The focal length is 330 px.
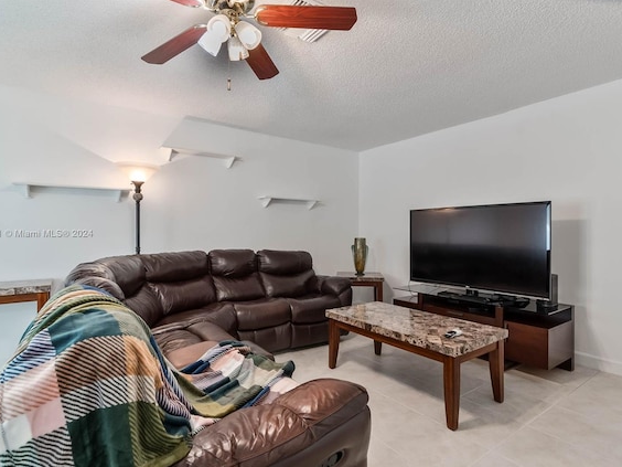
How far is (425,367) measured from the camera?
9.52 feet

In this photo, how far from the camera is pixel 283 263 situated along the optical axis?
12.6 ft

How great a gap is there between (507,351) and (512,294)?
48 centimetres

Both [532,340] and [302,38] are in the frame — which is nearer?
[302,38]

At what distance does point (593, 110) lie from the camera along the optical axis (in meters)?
2.89

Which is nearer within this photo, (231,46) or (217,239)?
(231,46)

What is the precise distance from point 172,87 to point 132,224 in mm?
1403

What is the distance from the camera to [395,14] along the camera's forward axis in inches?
73.7

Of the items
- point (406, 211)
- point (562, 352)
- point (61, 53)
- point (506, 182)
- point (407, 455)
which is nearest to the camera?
point (407, 455)

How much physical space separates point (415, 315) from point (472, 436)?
3.09ft

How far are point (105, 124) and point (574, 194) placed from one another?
4.40m

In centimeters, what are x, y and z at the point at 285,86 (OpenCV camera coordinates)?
(-22, -123, 278)

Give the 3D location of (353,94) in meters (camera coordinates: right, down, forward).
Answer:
(0.37, -1.23, 2.95)

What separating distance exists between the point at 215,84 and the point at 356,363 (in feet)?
8.78

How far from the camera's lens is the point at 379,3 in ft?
5.84

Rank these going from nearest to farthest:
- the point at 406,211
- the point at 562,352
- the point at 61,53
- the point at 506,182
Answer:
the point at 61,53
the point at 562,352
the point at 506,182
the point at 406,211

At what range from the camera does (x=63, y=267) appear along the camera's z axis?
2980mm

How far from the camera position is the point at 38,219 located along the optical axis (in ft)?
9.44

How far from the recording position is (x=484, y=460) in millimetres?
1709

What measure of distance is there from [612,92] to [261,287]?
11.8 feet

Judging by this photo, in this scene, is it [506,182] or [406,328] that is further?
[506,182]

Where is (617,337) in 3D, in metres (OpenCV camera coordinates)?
(2.51, 0.85, 2.77)

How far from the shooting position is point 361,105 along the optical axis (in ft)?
10.6
